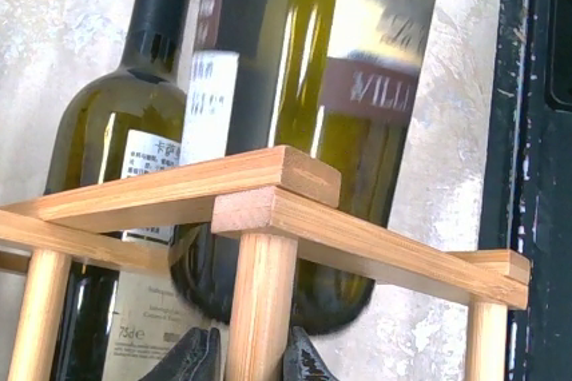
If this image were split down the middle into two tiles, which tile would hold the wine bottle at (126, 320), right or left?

left

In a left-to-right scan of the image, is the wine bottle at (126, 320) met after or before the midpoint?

before

